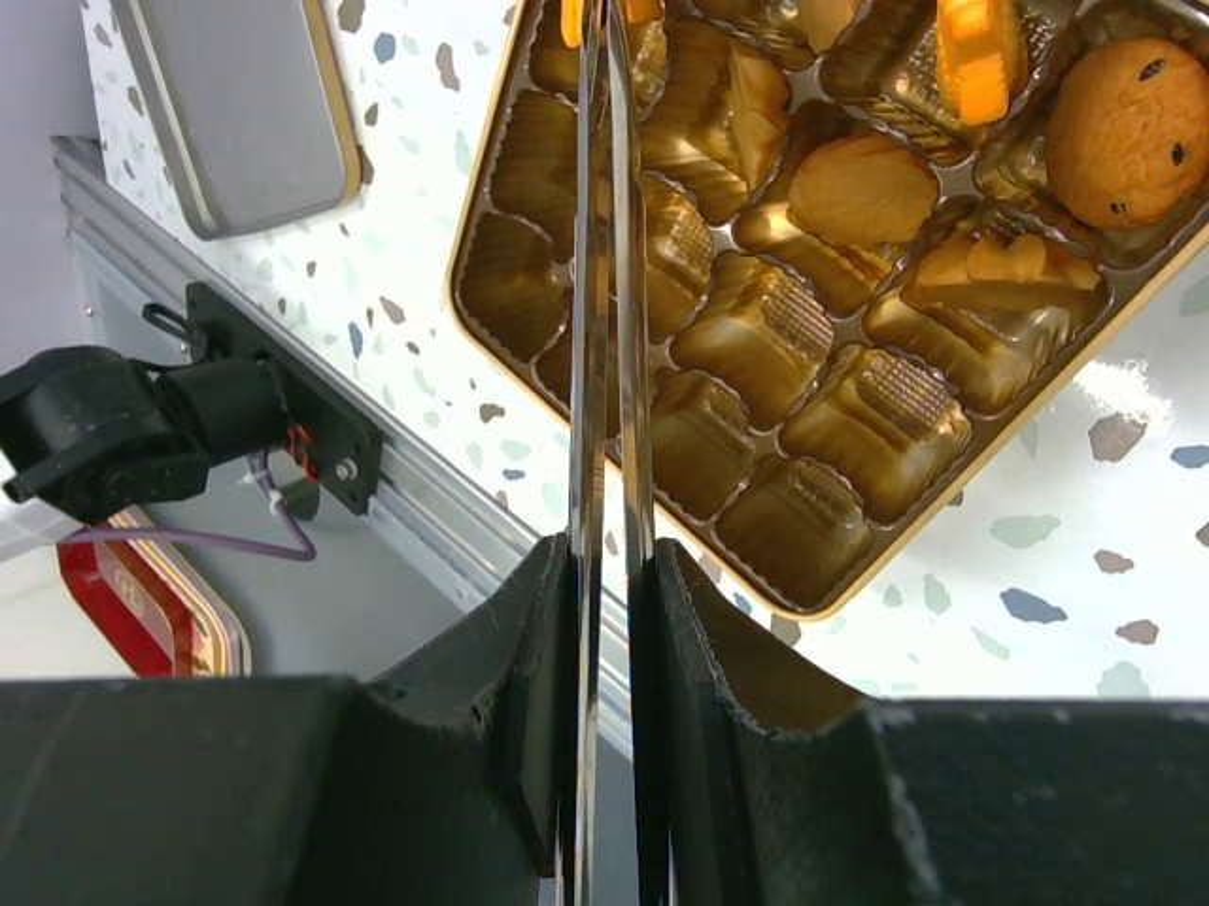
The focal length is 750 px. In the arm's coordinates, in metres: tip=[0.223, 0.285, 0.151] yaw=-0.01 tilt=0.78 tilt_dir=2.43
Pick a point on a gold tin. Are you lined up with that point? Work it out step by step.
Gold tin: pixel (824, 406)
Where the gripper would land if lowered straight down: (823, 416)
Offset right in the image ≈ -0.004 m
Offset up in the image ≈ 0.000 m
Image right, in the arm's axes = (cos(yaw), sin(yaw)) = (cos(-0.01), sin(-0.01)) = (1.000, -0.010)
Image up, in the arm's axes = (-sin(yaw), cos(yaw)) = (0.010, 1.000)
Move = offset right * image right + offset up * image up = -0.004 * (1.000, -0.010) + 0.000 * (0.010, 1.000) = (-0.004, 0.000) m
New position = tip + move = (0.223, 0.285) + (-0.004, 0.000) = (0.219, 0.285) m
Distance to move = sqrt((-0.004)^2 + 0.000^2) = 0.004 m
Lined up (within 0.02 m)? 0.004 < 0.02, so yes
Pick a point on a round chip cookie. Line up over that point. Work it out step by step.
Round chip cookie: pixel (1126, 136)
Where the gripper would land if lowered straight down: (823, 416)
Offset right in the image ≈ 0.061 m
Offset up in the image ≈ 0.079 m
Image right, in the arm's axes = (cos(yaw), sin(yaw)) = (cos(-0.01), sin(-0.01)) = (1.000, -0.010)
Image up, in the arm's axes = (-sin(yaw), cos(yaw)) = (0.010, 1.000)
Move = offset right * image right + offset up * image up = 0.061 * (1.000, -0.010) + 0.079 * (0.010, 1.000) = (0.062, 0.078) m
New position = tip + move = (0.223, 0.285) + (0.062, 0.078) = (0.285, 0.363) m
Distance to move = sqrt(0.062^2 + 0.078^2) = 0.100 m
Lined up before the move (within 0.02 m)? 0.100 >= 0.02, so no
